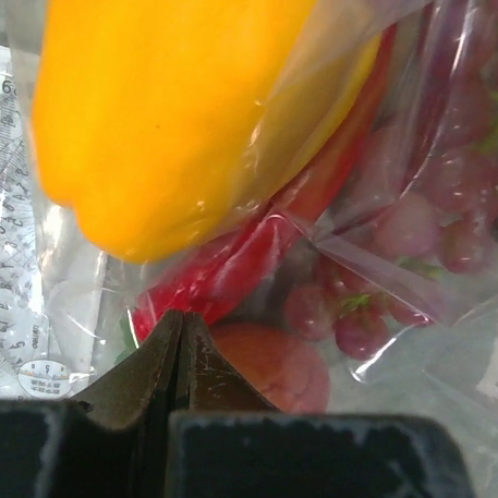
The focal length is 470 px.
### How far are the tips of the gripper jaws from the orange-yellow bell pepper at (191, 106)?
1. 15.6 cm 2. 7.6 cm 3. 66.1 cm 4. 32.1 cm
2

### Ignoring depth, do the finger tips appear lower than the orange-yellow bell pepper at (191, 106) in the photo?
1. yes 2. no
1

